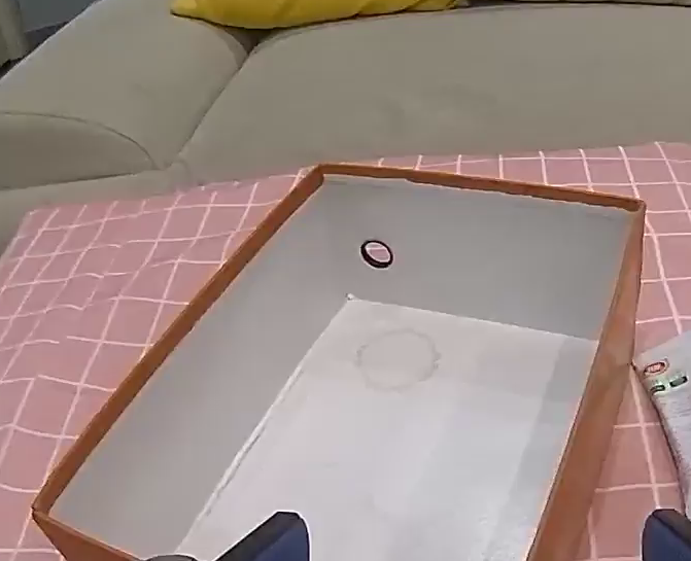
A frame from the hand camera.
[request] Please report the distance between the lens and pixel (194,399). Use mm. Just the number.
[reply] 413
[request] Next, the distance between pixel (144,341) and pixel (652,137). Use mm. Just the number.
[reply] 509
[request] how far away is pixel (312,117) from the camera in this shot
Use mm. Just the number.
[reply] 843
[request] Please tell me the depth of pixel (652,137) as seen from the camera. Use mm. Just the number.
[reply] 708
[request] How far into the scene is pixel (144,341), counting from the camera? Use mm. Just the number.
[reply] 561
[request] Give me the depth of pixel (557,327). Use mm. Just the number.
[reply] 494
[request] If I drew a straight line from pixel (194,399) to pixel (658,253), how long would it be? Use mm. Just the number.
[reply] 356
[request] How far does pixel (408,215) lie from the point of view of this shot? Use mm. Just the number.
[reply] 496
